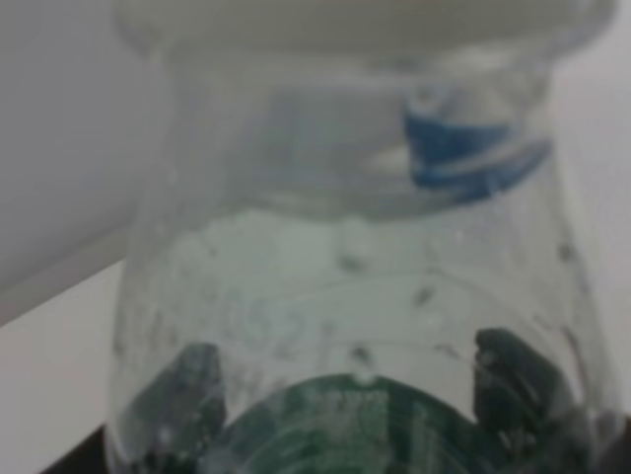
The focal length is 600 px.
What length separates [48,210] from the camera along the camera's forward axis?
27.2 centimetres

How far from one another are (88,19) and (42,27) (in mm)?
18

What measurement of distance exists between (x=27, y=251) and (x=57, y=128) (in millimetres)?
58

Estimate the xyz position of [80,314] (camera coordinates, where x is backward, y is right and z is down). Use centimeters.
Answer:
(-24.8, -9.6, 3.3)

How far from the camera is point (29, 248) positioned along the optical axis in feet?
0.897

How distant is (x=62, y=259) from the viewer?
0.285m

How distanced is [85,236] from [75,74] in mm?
77

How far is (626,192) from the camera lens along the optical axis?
257mm

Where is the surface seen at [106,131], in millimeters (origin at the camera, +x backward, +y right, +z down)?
(-273, -94, -46)

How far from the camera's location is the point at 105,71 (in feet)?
0.854

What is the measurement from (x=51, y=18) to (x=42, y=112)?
3.8 centimetres

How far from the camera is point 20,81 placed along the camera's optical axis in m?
0.241

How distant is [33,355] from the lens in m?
0.231

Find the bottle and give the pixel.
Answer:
(335, 286)

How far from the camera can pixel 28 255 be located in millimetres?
274
